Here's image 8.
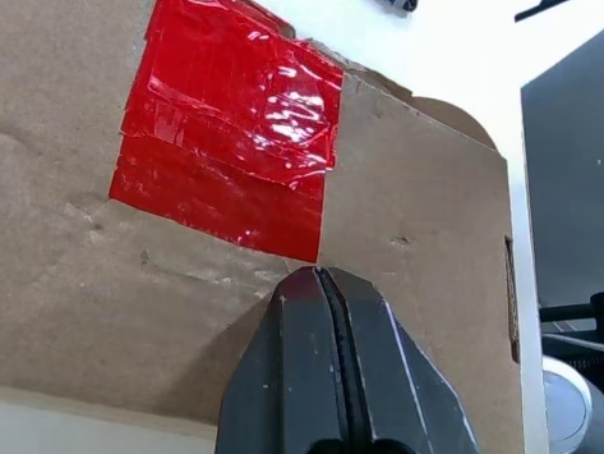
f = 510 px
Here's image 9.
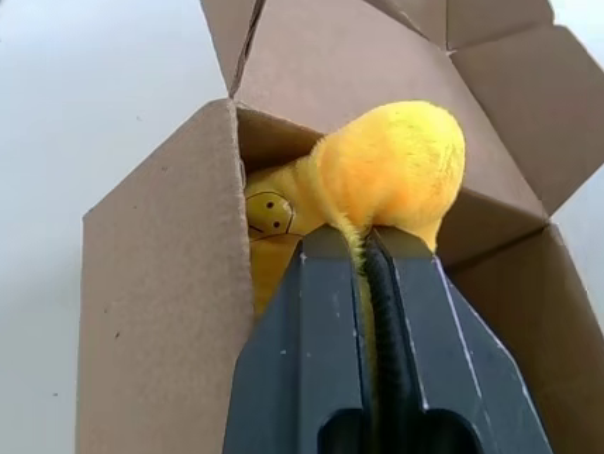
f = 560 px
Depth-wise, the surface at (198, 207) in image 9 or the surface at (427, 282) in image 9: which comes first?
The surface at (427, 282) in image 9.
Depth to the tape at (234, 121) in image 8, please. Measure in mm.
109 mm.
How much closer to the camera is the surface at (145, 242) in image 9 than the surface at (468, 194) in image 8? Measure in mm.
22 mm.
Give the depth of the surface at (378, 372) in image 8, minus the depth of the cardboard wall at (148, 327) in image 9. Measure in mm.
-40 mm.
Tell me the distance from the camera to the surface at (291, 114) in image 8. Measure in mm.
118 mm.
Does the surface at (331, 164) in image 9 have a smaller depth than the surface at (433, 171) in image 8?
Yes.
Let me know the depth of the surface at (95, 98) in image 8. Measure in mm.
96 mm.
